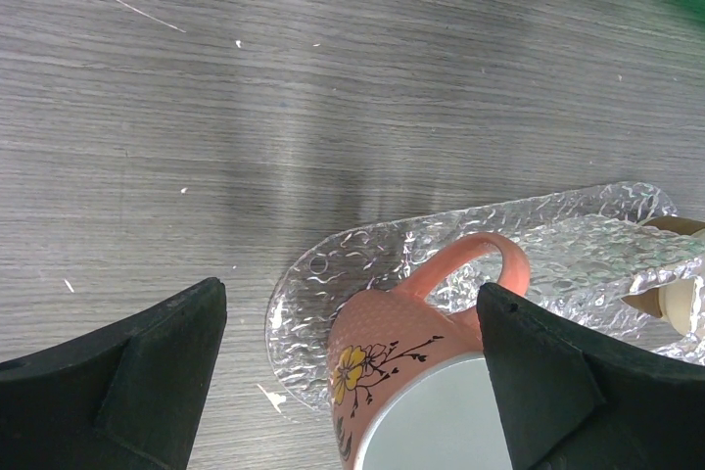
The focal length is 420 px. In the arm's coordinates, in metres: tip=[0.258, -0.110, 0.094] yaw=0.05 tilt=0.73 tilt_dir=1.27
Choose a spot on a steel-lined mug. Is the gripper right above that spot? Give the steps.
Steel-lined mug: pixel (404, 361)
Where the gripper would land: (306, 243)
Offset right in the picture ≈ 0.015 m
Offset up in the picture ≈ -0.024 m
Picture right, in the arm's axes = (cos(yaw), sin(yaw)) = (cos(0.05), sin(0.05)) = (0.999, 0.050)
Picture up, in the arm's axes = (-sin(yaw), cos(yaw)) = (-0.050, 0.999)
Move = offset right × picture right + offset up × picture up = 0.015 × (0.999, 0.050) + (-0.024) × (-0.050, 0.999) = (0.016, -0.023) m
Goal = tip + move = (0.258, -0.110) + (0.016, -0.023) = (0.274, -0.133) m
Distance to move = √(0.016² + (-0.023)²) = 0.028 m
Lined up (within 0.02 m)? 0.028 ≥ 0.02, so no
